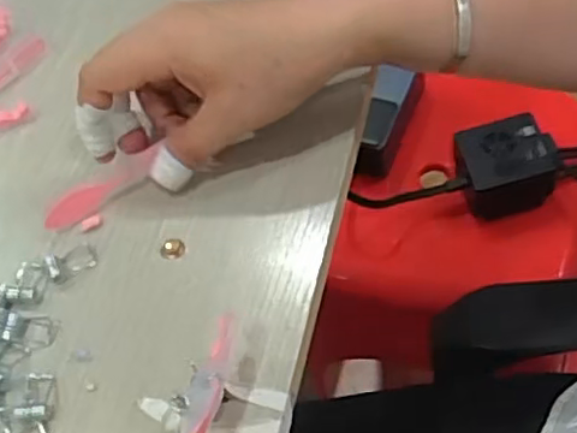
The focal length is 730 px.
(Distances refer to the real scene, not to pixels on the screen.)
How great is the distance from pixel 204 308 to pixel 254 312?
2.4 centimetres

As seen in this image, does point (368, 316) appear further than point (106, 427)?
Yes

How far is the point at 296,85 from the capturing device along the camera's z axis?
344mm

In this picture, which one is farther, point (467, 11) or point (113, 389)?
point (467, 11)

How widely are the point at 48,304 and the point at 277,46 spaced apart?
0.162 meters

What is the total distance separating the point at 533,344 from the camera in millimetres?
425

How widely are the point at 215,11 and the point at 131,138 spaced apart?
0.086 m

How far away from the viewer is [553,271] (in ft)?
2.116

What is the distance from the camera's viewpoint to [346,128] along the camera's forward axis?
0.390 metres

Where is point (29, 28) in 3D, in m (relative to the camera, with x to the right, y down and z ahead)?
(-0.155, -0.112, 0.482)

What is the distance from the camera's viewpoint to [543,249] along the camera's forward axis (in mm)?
657

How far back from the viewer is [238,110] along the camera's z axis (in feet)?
1.137

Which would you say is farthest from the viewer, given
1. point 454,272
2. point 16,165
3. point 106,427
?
point 454,272

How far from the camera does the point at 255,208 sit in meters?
0.368

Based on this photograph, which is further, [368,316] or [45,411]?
[368,316]

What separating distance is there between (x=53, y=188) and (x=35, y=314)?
73 mm

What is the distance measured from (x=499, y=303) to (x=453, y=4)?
0.601ft

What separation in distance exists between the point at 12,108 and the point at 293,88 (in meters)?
0.179

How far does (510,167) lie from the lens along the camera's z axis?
64.0 cm

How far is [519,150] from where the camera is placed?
25.60 inches

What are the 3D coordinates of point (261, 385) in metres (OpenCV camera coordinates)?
(-0.012, 0.073, 0.313)

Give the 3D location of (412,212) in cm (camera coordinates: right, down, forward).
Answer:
(11.9, -0.4, 69.3)

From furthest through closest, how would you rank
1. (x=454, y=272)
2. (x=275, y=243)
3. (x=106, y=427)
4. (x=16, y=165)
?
(x=454, y=272)
(x=16, y=165)
(x=275, y=243)
(x=106, y=427)
